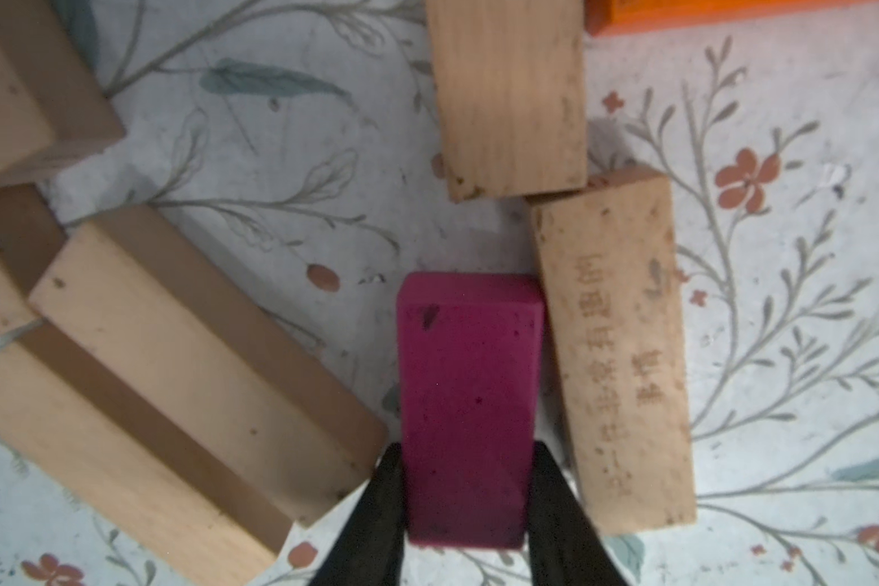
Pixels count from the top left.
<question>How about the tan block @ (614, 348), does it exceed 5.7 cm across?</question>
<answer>Nope</answer>
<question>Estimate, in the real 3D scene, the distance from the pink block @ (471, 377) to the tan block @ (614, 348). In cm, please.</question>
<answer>2.8 cm</answer>
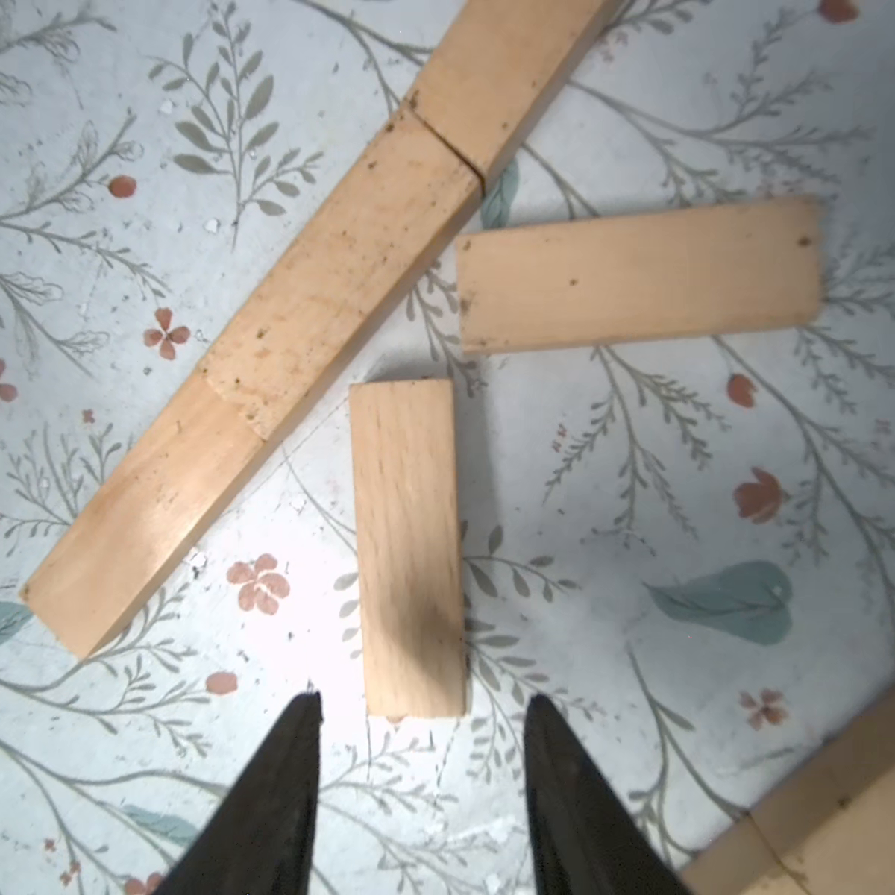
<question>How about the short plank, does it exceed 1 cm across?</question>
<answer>Yep</answer>
